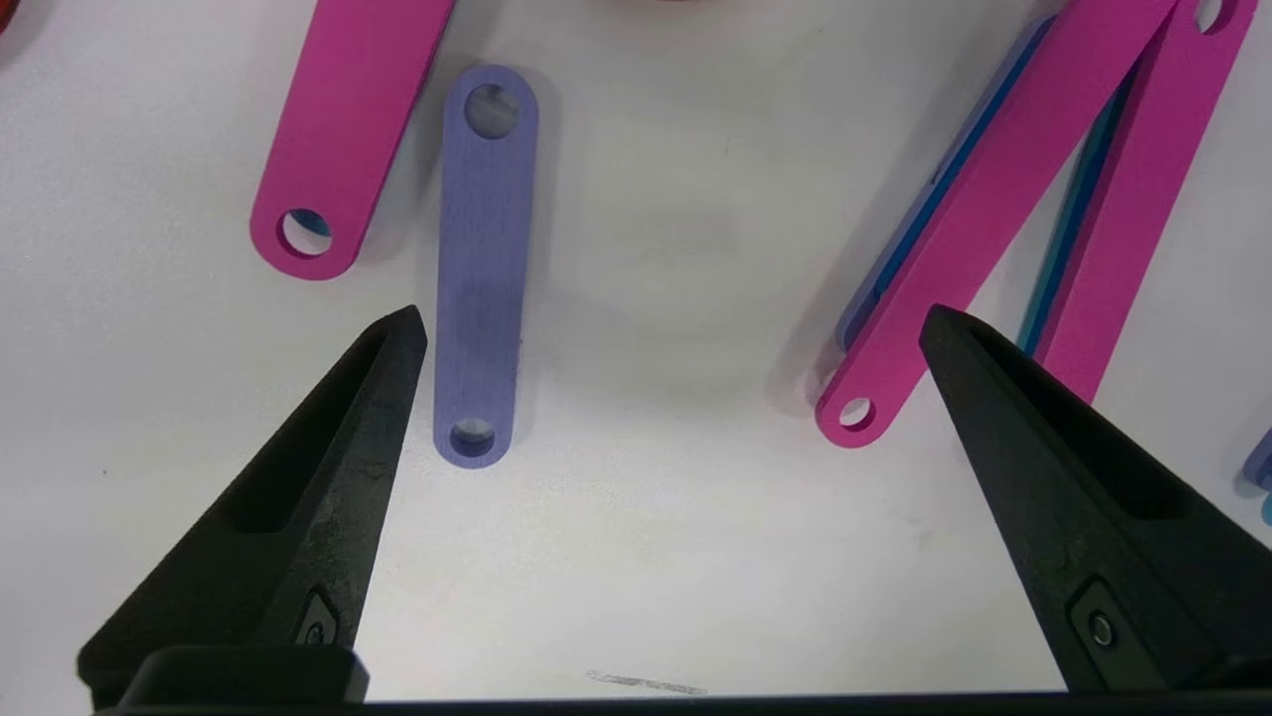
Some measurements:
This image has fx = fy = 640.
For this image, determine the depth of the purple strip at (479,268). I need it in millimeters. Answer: 134
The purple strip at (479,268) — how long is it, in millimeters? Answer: 87
